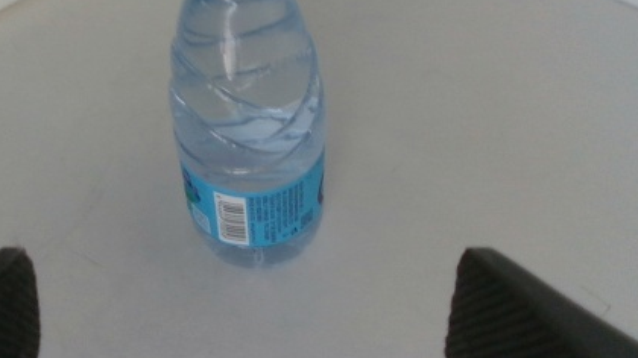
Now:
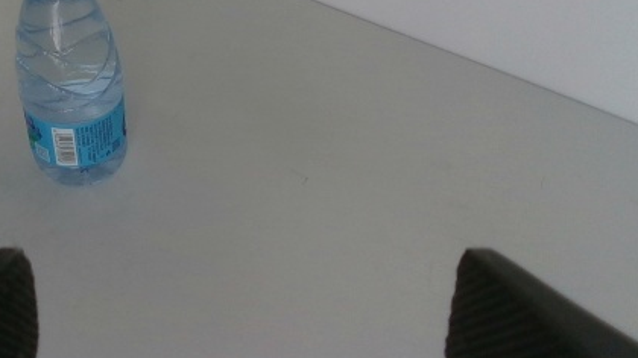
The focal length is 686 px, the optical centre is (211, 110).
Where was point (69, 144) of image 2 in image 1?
[238, 218]
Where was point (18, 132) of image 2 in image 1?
[175, 174]
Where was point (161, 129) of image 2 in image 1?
[376, 187]
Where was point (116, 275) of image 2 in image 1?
out of view
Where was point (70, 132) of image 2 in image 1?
[241, 202]
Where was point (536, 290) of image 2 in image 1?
on the gripper
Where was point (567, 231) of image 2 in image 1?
out of view
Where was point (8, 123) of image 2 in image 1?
[164, 153]
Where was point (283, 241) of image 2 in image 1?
out of view
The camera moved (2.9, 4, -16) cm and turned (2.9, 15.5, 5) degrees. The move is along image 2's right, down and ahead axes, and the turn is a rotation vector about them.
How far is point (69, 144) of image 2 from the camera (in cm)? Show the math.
In image 1: (238, 218)
Lens distortion: small
With the camera's turn undone = (238, 218) rotated by (-2.9, -15.5, -5) degrees = (60, 263)
Disparity in y = 263 - 144 = 119 px
Pixels from centre = 263 - 110 = 153 px
Depth = (focal length * move down - pixels from centre * move ahead) / disparity = (686 * 4 - 153 * (-16)) / 119 = (2744 - (-2448)) / 119 = 5192 / 119 = 43.6 cm
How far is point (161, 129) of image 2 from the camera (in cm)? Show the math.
In image 1: (376, 187)
Lens distortion: small
With the camera's turn undone = (376, 187) rotated by (-2.9, -15.5, -5) degrees = (195, 213)
Disparity in y = 213 - 129 = 84 px
Pixels from centre = 213 - 110 = 103 px
Depth = (focal length * move down - pixels from centre * move ahead) / disparity = (686 * 4 - 103 * (-16)) / 84 = (2744 - (-1648)) / 84 = 4392 / 84 = 52.3 cm
